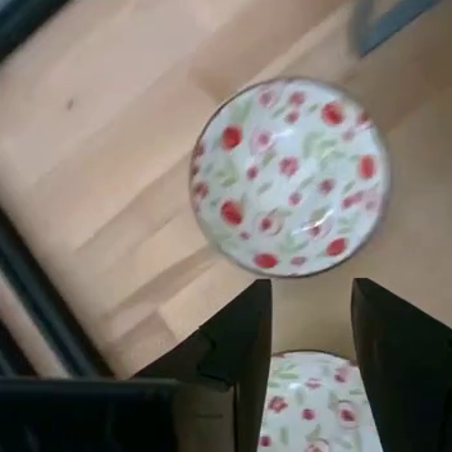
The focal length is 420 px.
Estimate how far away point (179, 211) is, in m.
0.32
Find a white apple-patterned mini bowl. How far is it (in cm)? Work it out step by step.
Location: (290, 172)
Opposite edges: (290, 78), (290, 275)
Span in pixels = 275 - 78 = 197 px
True span ≈ 12.1 cm
Distance = focal length · true span / span in pixels = 420 · 12.1 / 197 = 25.8 cm
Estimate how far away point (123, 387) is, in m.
0.04
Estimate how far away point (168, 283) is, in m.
0.32
